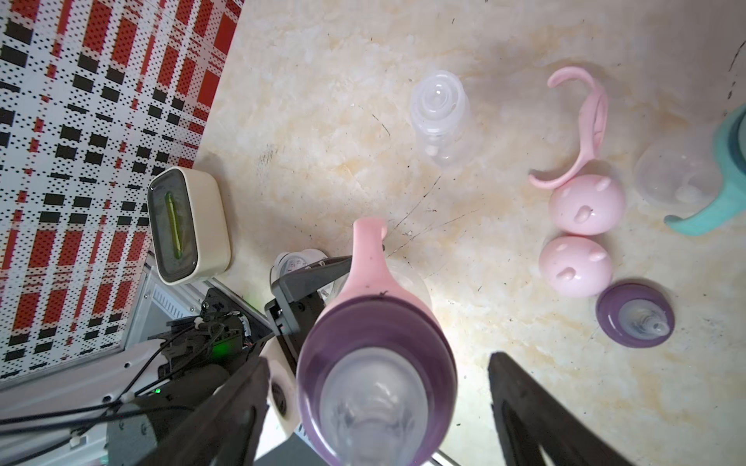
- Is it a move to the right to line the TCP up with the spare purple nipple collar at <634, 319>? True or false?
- true
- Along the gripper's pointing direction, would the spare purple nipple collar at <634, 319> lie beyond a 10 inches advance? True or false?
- false
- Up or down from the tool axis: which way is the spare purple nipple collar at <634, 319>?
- down
